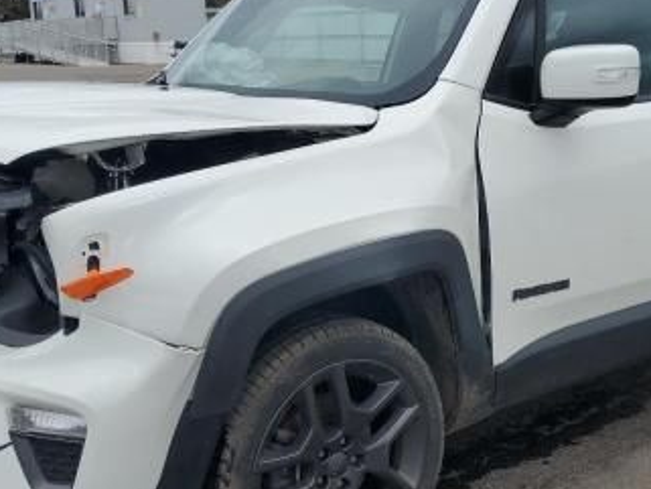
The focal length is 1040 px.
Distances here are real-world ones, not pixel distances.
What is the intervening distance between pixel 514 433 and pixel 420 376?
133cm

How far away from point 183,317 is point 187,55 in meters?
2.01

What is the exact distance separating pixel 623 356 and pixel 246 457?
5.08ft

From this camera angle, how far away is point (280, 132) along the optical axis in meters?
2.77

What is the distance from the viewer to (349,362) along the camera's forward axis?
8.97 feet

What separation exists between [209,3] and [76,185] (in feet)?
250

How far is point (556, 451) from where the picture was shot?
3.89m

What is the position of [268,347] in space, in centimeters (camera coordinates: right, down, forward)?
(-14, 26, 264)

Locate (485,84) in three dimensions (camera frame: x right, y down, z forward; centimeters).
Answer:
(48, -48, 308)

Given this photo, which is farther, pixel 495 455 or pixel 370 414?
pixel 495 455

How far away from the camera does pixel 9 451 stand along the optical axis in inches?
94.0

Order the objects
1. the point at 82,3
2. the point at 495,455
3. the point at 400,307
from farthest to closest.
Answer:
1. the point at 82,3
2. the point at 495,455
3. the point at 400,307

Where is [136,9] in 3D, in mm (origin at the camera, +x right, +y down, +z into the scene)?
(-8988, -11251, 50428)

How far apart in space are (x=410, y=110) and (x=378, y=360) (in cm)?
72

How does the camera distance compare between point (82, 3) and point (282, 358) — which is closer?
point (282, 358)

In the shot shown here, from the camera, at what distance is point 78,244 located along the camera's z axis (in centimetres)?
235

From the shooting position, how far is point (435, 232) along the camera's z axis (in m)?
2.85

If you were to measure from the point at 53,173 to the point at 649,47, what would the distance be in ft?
6.99

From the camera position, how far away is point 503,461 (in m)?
3.81

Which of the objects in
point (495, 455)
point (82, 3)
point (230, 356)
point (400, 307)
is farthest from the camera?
point (82, 3)

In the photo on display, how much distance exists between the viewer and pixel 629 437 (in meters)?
3.99

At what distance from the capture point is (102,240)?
2.36 m

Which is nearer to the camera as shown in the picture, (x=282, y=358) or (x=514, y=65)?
(x=282, y=358)
